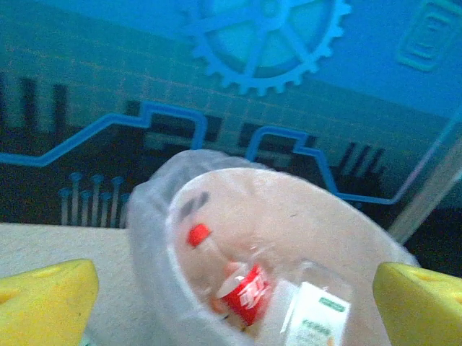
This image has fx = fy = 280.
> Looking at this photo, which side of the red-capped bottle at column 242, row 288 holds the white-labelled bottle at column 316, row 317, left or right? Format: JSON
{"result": "right"}
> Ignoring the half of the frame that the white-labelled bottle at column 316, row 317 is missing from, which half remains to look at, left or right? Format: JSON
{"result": "right"}
